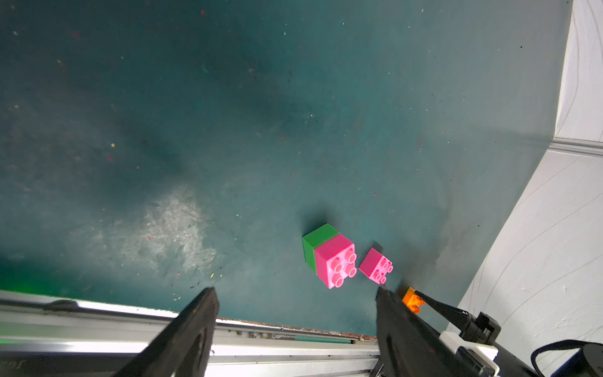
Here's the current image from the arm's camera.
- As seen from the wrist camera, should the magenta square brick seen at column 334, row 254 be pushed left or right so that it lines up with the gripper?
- left
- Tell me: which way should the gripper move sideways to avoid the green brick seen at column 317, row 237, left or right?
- left
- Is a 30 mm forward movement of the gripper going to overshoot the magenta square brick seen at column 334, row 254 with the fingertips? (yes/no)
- no
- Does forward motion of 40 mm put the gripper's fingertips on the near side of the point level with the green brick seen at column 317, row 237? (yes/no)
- yes
